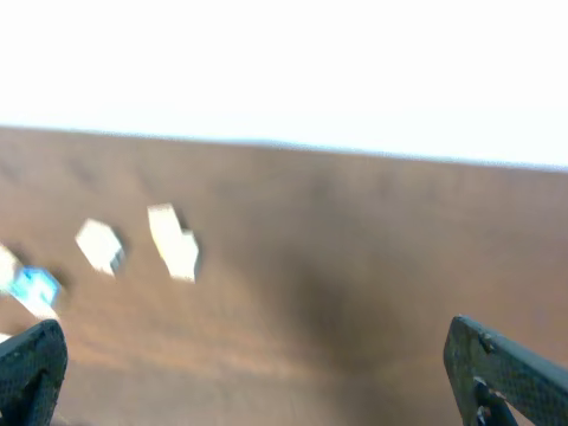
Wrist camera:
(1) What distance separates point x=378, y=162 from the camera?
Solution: 0.593 metres
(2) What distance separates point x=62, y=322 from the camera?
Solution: 0.394 metres
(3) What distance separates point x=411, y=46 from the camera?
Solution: 0.467 metres
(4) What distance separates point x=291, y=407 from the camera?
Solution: 0.380 metres
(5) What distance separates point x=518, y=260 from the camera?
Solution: 0.519 metres
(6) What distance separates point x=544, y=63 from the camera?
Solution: 0.488 metres
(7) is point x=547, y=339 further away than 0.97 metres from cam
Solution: nope
